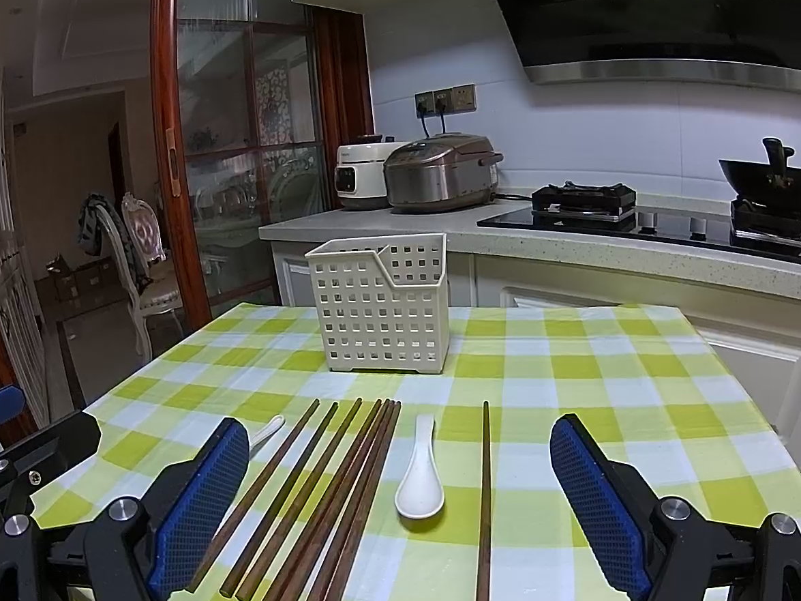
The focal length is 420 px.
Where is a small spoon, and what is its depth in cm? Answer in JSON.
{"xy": [269, 429], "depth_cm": 39.7}
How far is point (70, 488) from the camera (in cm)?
29.9
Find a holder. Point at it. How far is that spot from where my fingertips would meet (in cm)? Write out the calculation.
Where the fingertips would meet: at (403, 428), depth ≈ 12.9 cm
Holder: at (378, 305), depth ≈ 46.0 cm
Ahead = object depth - fingertip depth = 46.0 - 12.9 = 33.1 cm
Right of the fingertips ≈ -2.5 cm
Down from the fingertips ≈ -4.4 cm
Straight-line distance = √(ahead² + right² + down²) = √(33.1² + (-2.5)² + (-4.4)²) = 33.5 cm
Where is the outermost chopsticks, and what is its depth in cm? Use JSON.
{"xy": [363, 502], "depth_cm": 29.5}
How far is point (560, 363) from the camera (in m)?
0.468
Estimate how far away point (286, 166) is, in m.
1.522
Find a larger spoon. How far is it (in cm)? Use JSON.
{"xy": [421, 479], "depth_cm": 29.1}
